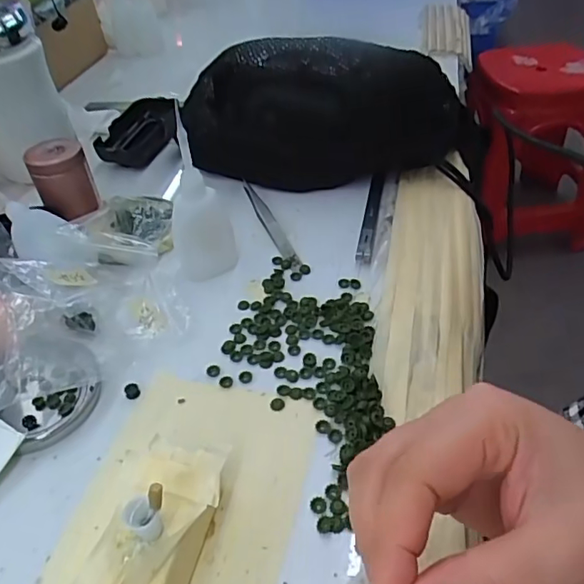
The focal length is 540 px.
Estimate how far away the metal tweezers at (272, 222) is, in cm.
44.2
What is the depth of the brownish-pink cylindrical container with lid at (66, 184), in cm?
44.2
